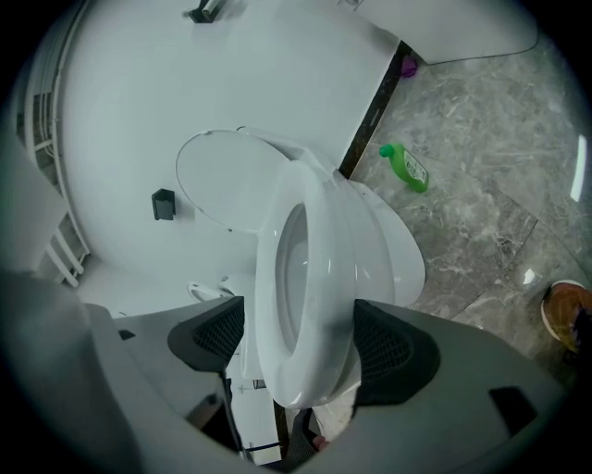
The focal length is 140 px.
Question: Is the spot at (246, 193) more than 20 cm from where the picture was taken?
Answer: Yes.

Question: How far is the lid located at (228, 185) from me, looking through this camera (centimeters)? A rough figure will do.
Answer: The lid located at (228, 185) sits about 43 cm away.

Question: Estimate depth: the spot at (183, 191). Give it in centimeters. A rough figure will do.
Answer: Maybe 45 cm.

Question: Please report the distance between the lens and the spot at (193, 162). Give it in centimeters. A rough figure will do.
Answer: The camera is 39 cm from the spot at (193, 162).

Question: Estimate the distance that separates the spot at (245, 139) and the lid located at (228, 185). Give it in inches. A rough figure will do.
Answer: Approximately 6 in.

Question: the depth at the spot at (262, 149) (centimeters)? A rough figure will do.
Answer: Roughly 36 cm from the viewpoint.

